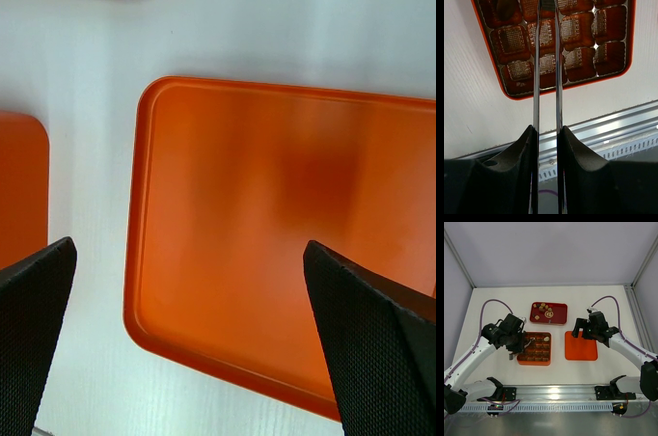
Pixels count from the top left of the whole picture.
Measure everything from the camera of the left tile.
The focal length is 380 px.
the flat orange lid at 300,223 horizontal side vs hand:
right
